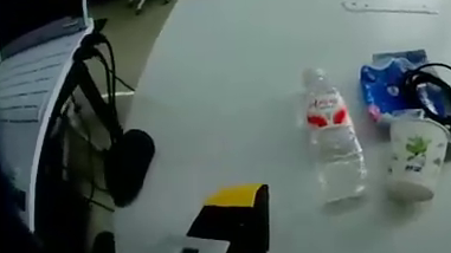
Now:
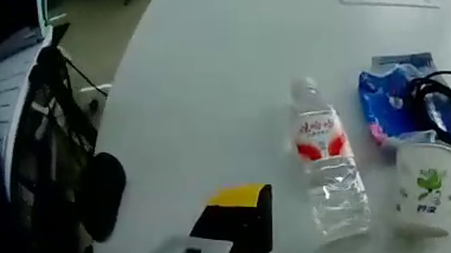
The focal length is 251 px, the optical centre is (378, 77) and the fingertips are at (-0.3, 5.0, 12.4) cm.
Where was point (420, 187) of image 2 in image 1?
[408, 151]
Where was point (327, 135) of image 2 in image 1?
[332, 109]
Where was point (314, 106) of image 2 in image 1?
[322, 89]
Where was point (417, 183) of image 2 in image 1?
[405, 148]
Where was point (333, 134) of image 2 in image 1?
[337, 108]
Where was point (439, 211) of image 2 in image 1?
[424, 171]
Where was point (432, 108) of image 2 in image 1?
[425, 96]
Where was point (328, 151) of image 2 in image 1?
[333, 121]
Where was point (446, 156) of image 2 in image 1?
[432, 128]
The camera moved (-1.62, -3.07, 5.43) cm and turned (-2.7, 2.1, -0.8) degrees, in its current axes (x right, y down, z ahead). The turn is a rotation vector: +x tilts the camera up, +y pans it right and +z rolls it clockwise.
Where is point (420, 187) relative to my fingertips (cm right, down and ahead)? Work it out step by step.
In image 1: (408, 151)
Lens distortion: too large to triangulate
Depth by eye ≈ 20.4 cm
Right of the camera ≈ 3.8 cm
Down from the camera ≈ 9.7 cm
Offset = (right, down, depth) - fingertips = (3.8, 9.7, 20.4) - (-0.3, 5.0, 12.4) = (4.1, 4.7, 8.0) cm
Would closing now pinch that exact spot? no
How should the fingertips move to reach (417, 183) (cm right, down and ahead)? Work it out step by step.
In image 1: (405, 148)
Lens distortion: too large to triangulate
Depth by eye ≈ 20.7 cm
Right of the camera ≈ 3.5 cm
Down from the camera ≈ 9.5 cm
Offset = (right, down, depth) - fingertips = (3.5, 9.5, 20.7) - (-0.3, 5.0, 12.4) = (3.8, 4.5, 8.3) cm
Would closing now pinch that exact spot? no
